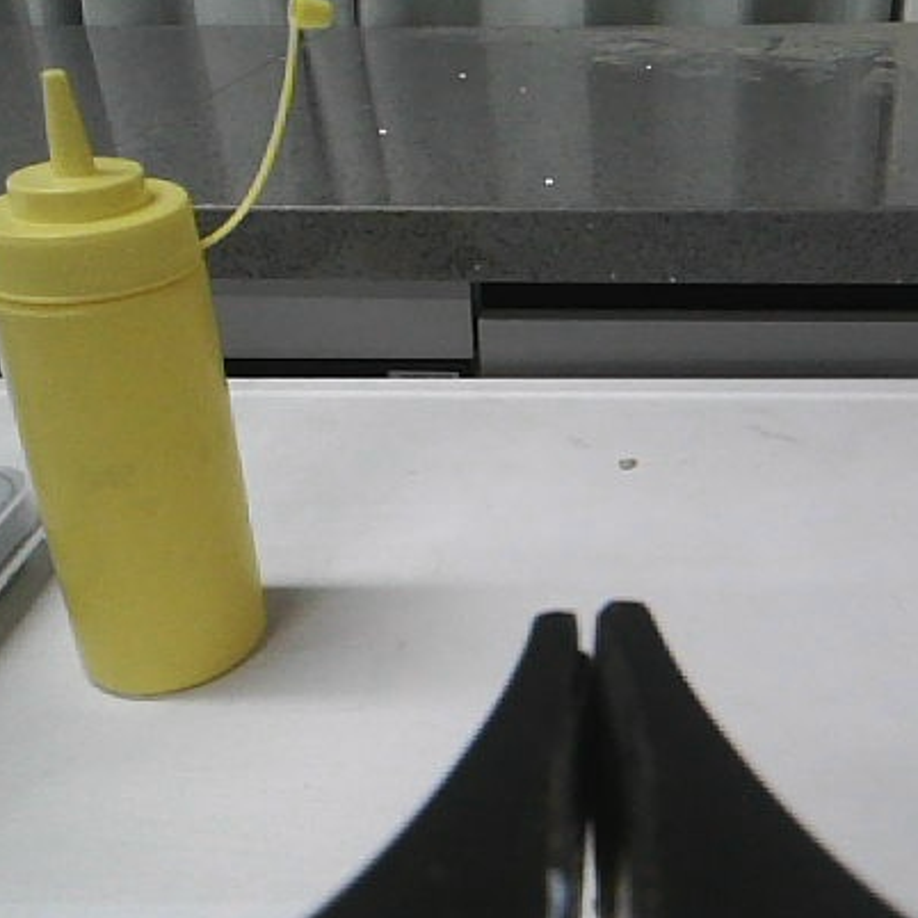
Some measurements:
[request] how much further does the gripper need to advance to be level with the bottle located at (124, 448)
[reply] approximately 20.9 centimetres
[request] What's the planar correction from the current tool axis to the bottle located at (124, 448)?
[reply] left 14.2 centimetres, then down 6.4 centimetres
